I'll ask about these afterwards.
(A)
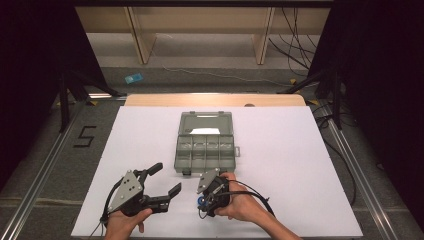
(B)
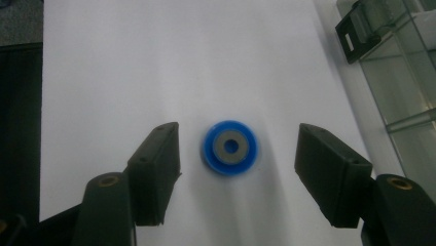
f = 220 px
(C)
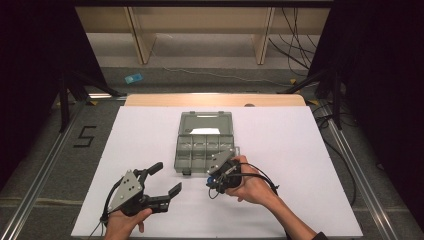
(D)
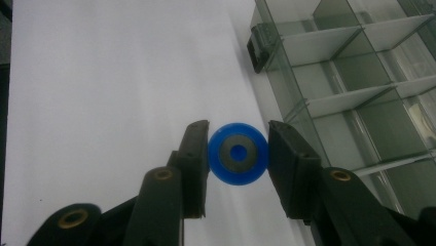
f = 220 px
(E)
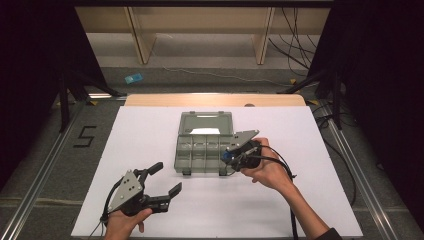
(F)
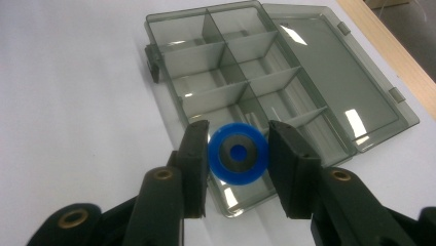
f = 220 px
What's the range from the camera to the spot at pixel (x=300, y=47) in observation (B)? 0.146 m
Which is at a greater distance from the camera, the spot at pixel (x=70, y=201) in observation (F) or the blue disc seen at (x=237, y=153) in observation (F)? the spot at pixel (x=70, y=201) in observation (F)
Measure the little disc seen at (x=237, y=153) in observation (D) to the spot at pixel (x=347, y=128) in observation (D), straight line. 0.132 m
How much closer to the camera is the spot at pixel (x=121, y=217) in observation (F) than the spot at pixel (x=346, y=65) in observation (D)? 0.118 m
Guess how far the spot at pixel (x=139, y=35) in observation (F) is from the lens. 0.253 m
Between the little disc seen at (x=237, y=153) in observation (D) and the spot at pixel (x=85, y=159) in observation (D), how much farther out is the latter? 0.064 m
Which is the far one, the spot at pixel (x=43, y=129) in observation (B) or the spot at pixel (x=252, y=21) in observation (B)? the spot at pixel (x=252, y=21) in observation (B)
